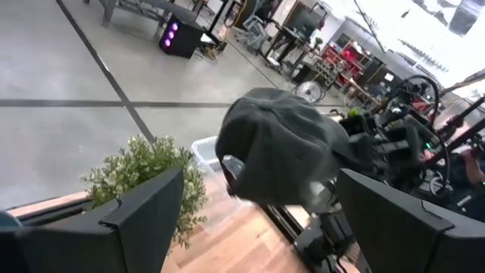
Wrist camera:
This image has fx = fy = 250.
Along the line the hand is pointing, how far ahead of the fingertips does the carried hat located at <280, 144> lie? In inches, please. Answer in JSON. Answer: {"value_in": 7.0}
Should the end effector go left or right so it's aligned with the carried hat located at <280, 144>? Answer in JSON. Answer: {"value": "right"}
